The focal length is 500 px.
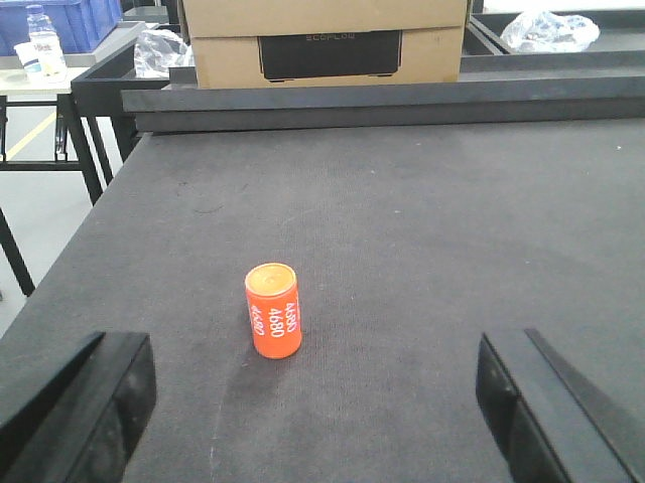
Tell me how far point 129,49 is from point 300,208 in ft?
3.457

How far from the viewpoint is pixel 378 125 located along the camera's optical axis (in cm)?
88.5

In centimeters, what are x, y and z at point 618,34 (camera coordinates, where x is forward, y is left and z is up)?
(167.3, -102.6, 62.5)

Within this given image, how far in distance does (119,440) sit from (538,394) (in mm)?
75

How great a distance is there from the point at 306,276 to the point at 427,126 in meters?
0.452

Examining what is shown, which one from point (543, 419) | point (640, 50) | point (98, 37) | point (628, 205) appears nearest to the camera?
point (543, 419)

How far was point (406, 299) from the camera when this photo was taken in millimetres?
513

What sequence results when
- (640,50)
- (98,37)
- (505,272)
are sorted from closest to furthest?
(505,272)
(640,50)
(98,37)

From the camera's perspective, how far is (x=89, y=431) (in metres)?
0.082

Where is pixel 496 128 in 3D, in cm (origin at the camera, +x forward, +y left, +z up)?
(86.6, -32.0, 16.1)

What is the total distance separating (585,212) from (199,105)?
0.616m

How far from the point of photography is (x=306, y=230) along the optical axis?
24.66 inches

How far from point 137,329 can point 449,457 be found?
1.029 feet

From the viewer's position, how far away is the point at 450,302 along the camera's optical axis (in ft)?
1.669

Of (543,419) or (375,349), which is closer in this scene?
(543,419)

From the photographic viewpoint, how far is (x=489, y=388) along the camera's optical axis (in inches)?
3.91

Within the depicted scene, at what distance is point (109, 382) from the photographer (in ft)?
0.305

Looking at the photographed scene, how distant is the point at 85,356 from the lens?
10.0 centimetres

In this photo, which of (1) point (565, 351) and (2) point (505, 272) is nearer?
(1) point (565, 351)

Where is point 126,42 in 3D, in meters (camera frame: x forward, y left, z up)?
(1.530, 0.569, 0.546)

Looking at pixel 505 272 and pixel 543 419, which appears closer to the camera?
pixel 543 419

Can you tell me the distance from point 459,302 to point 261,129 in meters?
0.512

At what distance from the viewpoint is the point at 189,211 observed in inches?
26.65
